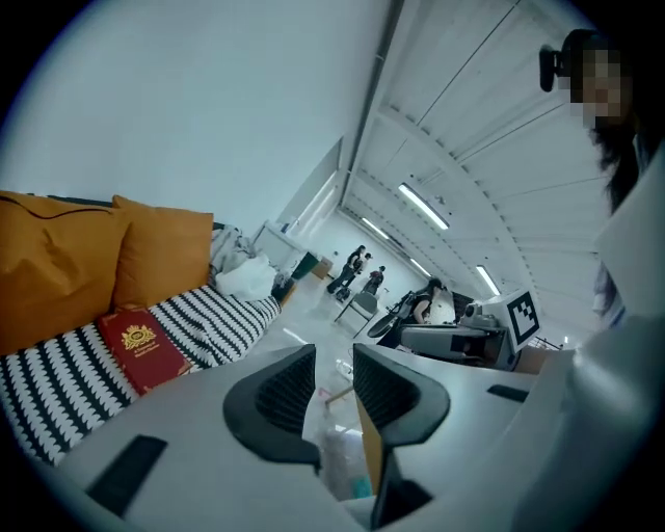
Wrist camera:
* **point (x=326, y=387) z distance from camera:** 1.13 metres
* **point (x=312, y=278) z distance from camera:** 4.43 metres
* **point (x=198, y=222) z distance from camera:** 0.58 metres
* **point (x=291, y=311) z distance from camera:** 2.00 metres
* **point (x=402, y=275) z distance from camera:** 5.07 metres
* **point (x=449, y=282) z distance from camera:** 5.26 metres
